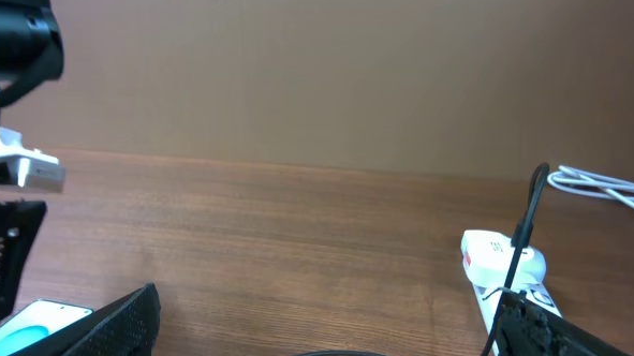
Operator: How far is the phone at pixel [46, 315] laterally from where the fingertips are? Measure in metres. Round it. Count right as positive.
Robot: -0.25
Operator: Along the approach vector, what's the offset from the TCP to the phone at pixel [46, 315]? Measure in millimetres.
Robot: 158
